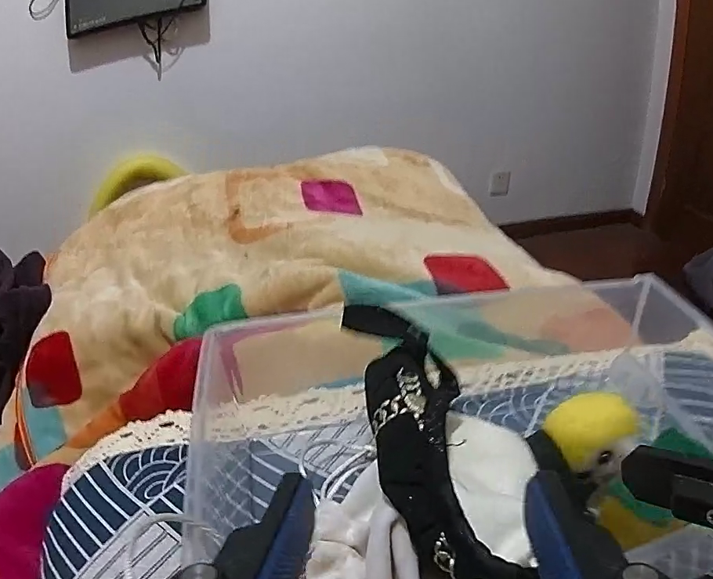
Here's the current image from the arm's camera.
### Has the plush checked blanket near 265,233 got more than 40 centimetres of space between it and the camera? (yes/no)
Yes

### how far away is point 141,154 from the plush checked blanket near 265,233
Round it. Say it as you would aloud.
Ninety-one centimetres

### Where along the depth axis is point 262,197, counting from the camera? Round it. Say it as you would aloud.
Sixty-nine centimetres

### Please determine how far apart point 541,162 and point 166,117 are. Round it. Say it as you would aloud.
One hundred forty centimetres

### How far do you reckon point 651,436 is from point 365,21? Round it. Say it as you would aloud.
One hundred forty-five centimetres

### What's the camera's distance to point 651,436? Round it. Say it as you would aloud.
Twenty-three centimetres

### What is the true 3D distance from point 606,9 to point 262,197? Round it. Say it as you would aloud.
One hundred seventy-four centimetres

